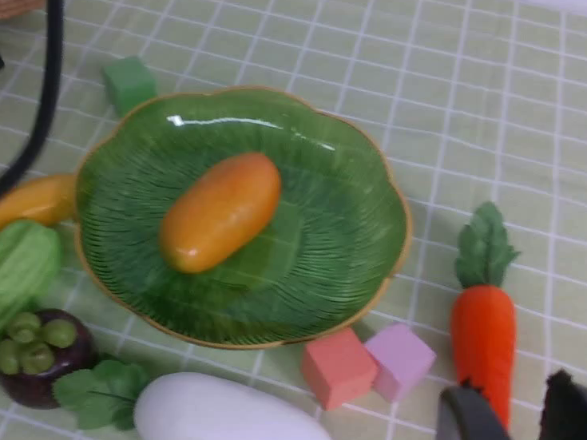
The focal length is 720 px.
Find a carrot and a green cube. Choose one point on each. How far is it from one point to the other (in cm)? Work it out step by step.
Carrot: pixel (481, 324), depth ≈ 48.5 cm
Green cube: pixel (130, 85), depth ≈ 61.9 cm
Offset in the image plane ≈ 31.8 cm
Depth offset = 61.9 − 48.5 = 13.4 cm
Distance = √(offset in the image plane² + depth offset²) = √(31.8² + 13.4²) = 34.5 cm
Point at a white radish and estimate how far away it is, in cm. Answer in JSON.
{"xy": [223, 428], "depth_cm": 42.7}
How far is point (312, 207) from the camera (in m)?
0.59
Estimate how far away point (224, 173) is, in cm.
51.9
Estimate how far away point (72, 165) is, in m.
0.60
